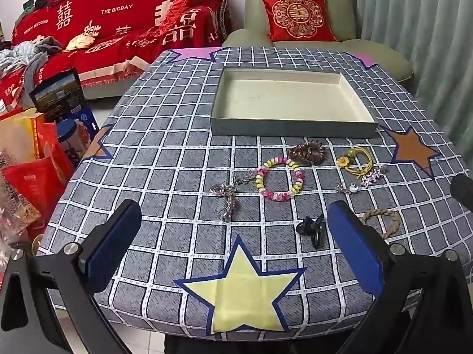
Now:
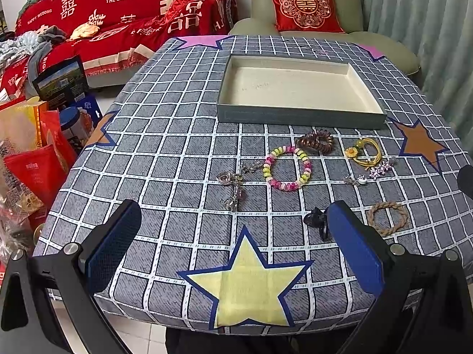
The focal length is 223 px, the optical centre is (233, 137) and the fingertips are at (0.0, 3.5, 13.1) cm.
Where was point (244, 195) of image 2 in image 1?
[237, 206]
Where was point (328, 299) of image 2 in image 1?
[321, 304]
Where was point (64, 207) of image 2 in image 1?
[63, 218]
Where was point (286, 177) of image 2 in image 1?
[278, 187]
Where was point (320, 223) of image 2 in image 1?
[312, 231]
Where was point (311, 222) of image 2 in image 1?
[303, 230]
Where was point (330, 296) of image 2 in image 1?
[324, 301]
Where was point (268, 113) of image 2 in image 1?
[260, 125]
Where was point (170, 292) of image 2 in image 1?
[168, 299]
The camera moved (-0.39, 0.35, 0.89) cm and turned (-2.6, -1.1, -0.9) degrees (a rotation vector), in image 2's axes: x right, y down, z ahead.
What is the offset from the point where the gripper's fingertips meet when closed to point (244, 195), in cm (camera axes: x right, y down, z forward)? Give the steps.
In image 1: (237, 206)
Lens distortion: small
Corrected for the turn = (237, 206) rotated by (2.6, 1.1, 0.9) degrees = (240, 195)
Disparity in x = 240 - 244 = -4 px, too small to triangulate
Estimated depth ~ 26.0 cm
Right of the camera = (x - centre x) * depth / focal length = (244 - 233) * 26.0 / 223 = 1.3 cm
Down from the camera = (y - centre y) * depth / focal length = (195 - 137) * 26.0 / 223 = 6.8 cm
From the fingertips = (right, down, depth) - fingertips = (1.3, 6.8, 26.0) - (0.0, 3.5, 13.1) = (1.3, 3.3, 12.9) cm
Between the fingers? no
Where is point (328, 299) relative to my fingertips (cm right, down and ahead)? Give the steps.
In image 1: (321, 304)
Lens distortion: too large to triangulate
Estimated depth ~ 15.8 cm
Right of the camera ~ 9.1 cm
Down from the camera ~ 15.6 cm
From the fingertips = (right, down, depth) - fingertips = (9.1, 15.6, 15.8) - (0.0, 3.5, 13.1) = (9.1, 12.1, 2.7) cm
Between the fingers? no
